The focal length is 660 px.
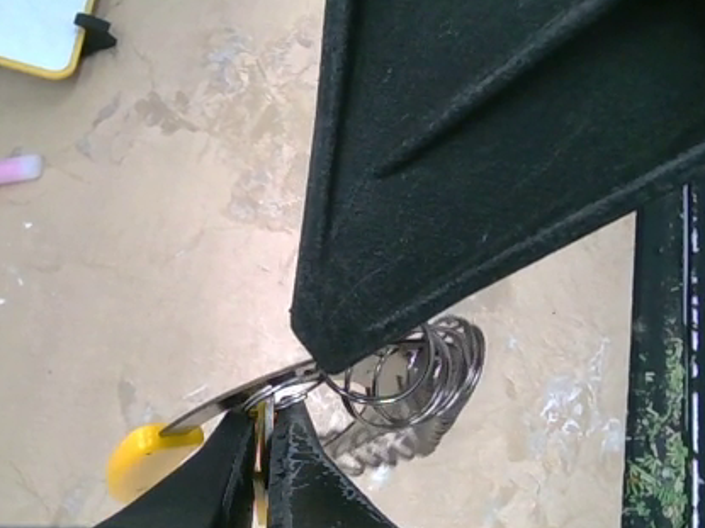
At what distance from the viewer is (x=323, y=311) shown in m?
0.11

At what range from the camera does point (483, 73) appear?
9.4cm

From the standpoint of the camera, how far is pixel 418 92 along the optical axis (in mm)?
98

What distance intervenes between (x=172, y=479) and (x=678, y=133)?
0.275ft

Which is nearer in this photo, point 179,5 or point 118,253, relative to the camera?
point 118,253

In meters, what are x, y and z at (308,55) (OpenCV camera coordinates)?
(-0.039, -0.180, 0.580)

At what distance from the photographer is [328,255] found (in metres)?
0.11

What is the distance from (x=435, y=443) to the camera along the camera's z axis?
1.333 feet

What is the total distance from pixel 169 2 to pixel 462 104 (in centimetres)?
62.8

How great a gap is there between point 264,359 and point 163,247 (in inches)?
5.17

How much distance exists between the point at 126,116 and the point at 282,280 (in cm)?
23.4

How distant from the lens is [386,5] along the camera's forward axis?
0.10 metres

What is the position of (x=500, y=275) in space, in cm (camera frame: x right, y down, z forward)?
(2.2, 0.2, 10.3)

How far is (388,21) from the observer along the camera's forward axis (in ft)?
0.32

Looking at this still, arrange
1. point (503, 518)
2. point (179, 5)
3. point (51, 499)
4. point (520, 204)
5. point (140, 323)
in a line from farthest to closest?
1. point (179, 5)
2. point (140, 323)
3. point (51, 499)
4. point (503, 518)
5. point (520, 204)

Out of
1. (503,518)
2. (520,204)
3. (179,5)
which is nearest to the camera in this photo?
(520,204)

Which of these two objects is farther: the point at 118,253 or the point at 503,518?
the point at 118,253

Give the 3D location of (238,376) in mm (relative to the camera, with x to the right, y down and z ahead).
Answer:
(-80, 78, 454)

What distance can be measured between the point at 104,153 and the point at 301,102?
17.9 cm

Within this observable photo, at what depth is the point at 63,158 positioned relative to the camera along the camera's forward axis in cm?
57.7

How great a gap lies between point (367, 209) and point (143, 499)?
0.178ft

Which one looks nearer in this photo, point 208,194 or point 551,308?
point 551,308

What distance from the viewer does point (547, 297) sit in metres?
0.44
